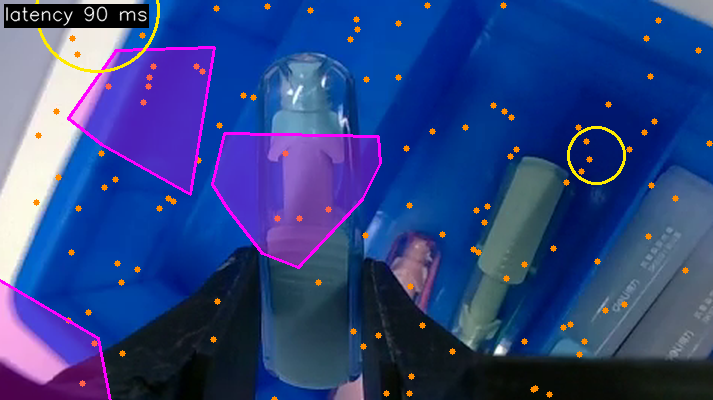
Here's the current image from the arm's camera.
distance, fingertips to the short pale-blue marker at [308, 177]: 2.7 cm
